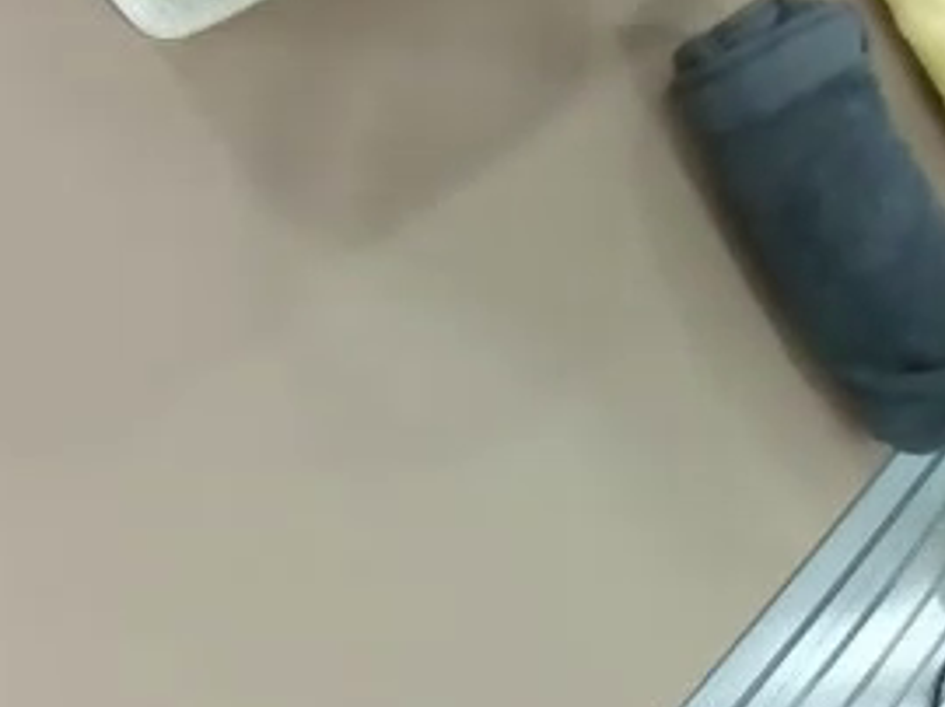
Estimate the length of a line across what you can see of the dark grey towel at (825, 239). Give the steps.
Actual span ≈ 7.7 cm
Opposite edges: (764, 270), (927, 190)
Span in pixels = √((927 − 764)² + (270 − 190)²) = 182 px
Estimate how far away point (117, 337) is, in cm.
39.1
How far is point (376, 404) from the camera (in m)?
0.437
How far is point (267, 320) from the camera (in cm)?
41.9
